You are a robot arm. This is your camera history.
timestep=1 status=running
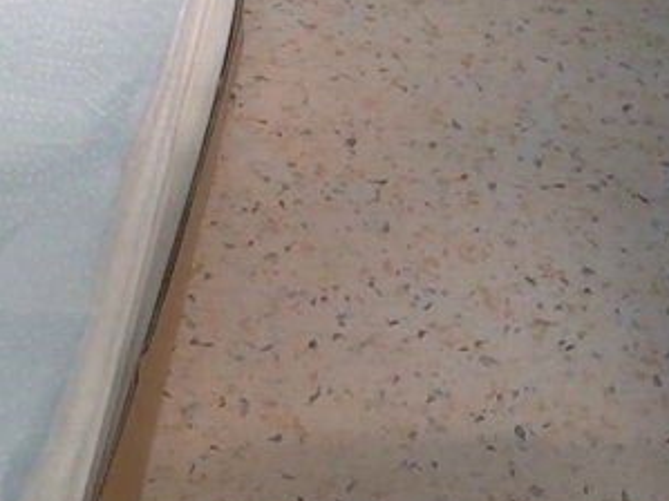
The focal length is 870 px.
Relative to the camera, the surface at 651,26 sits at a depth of 31.4 cm.
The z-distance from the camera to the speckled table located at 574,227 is 24.0 cm.
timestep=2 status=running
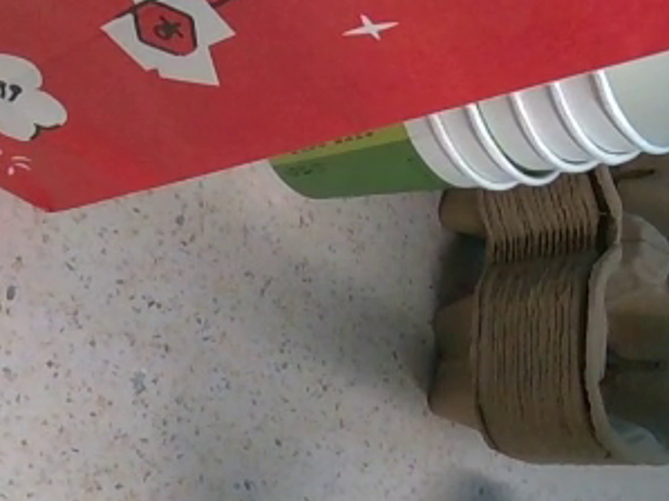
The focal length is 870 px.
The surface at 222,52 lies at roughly 21.1 cm from the camera.
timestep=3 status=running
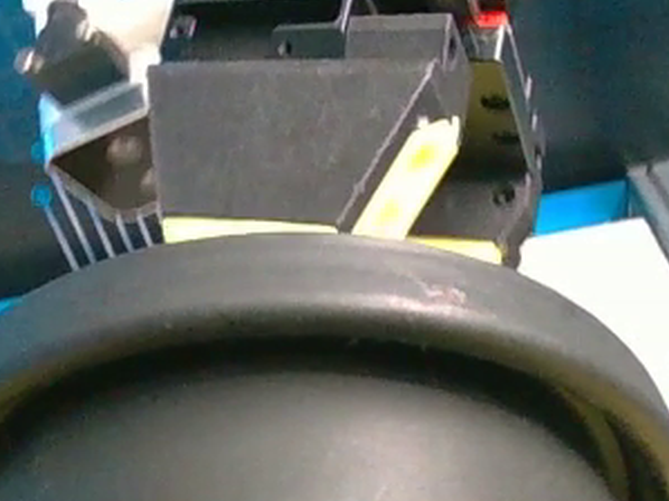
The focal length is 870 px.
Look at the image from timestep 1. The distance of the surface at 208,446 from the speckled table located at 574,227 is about 11.9 cm.
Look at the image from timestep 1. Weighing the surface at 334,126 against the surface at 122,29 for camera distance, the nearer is the surface at 122,29.
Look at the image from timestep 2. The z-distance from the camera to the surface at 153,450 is 33.9 cm.
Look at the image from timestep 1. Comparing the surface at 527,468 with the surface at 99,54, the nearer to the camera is the surface at 99,54.
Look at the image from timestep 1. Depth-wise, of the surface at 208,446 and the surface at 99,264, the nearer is the surface at 99,264.
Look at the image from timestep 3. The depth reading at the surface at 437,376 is 7.8 cm.
